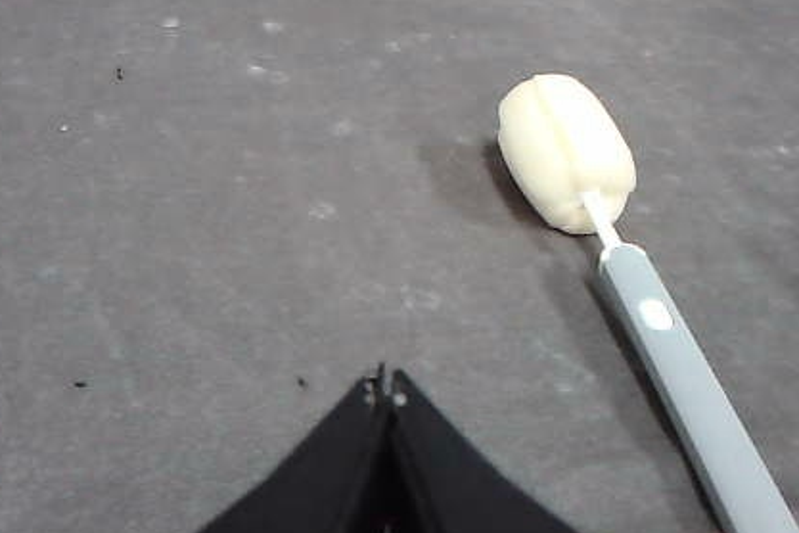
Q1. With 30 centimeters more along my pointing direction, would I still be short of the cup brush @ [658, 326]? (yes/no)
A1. No.

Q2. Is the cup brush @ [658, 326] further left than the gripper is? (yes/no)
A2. No.

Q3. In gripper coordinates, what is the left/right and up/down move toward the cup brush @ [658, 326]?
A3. Right 10.1 centimeters, then down 7.6 centimeters.

